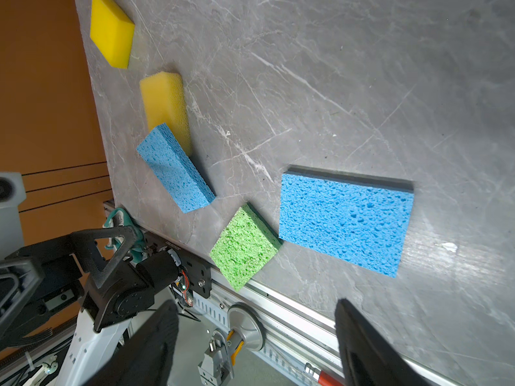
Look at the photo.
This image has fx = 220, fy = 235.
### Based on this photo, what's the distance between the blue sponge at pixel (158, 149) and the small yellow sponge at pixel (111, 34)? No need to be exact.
8 inches

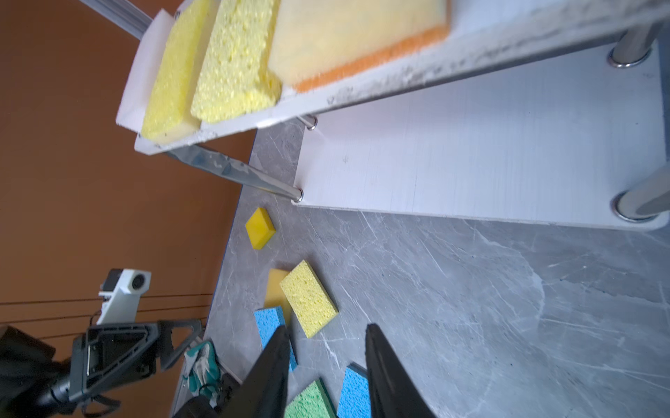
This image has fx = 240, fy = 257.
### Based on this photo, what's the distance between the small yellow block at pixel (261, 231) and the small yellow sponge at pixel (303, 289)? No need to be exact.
8 inches

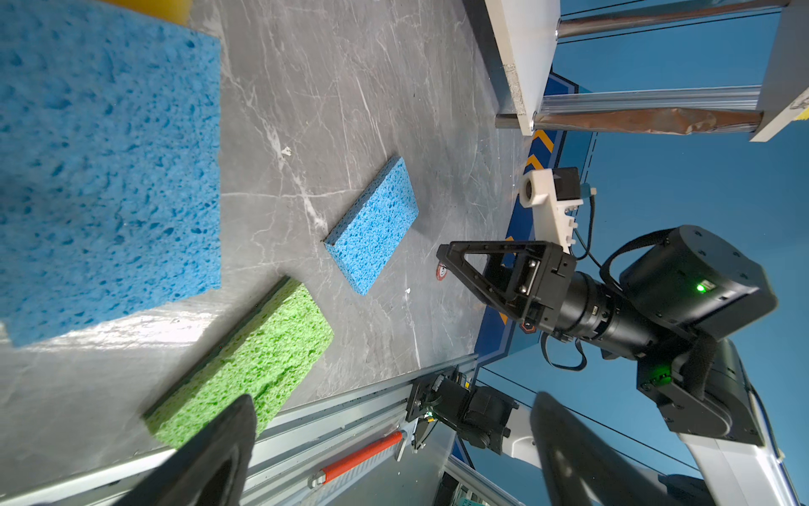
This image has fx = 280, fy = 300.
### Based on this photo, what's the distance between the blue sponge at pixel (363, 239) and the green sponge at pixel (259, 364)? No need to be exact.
5 inches

